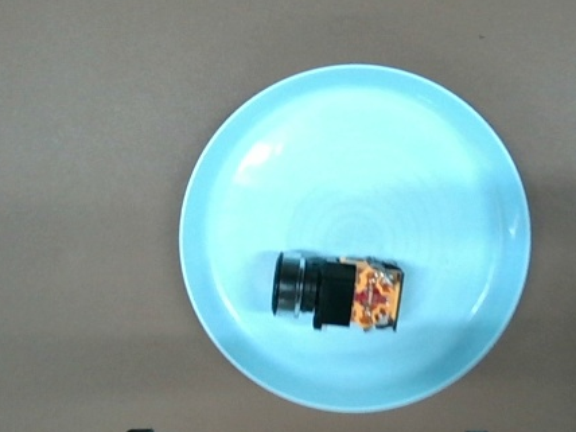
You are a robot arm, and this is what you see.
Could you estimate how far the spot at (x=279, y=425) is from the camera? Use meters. 0.308 m
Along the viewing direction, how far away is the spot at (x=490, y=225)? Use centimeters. 27.8 cm
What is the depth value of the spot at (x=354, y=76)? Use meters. 0.273 m
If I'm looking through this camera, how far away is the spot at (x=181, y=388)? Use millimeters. 312 mm
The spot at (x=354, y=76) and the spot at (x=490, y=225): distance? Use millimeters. 109 mm
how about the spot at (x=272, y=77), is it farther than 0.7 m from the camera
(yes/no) No
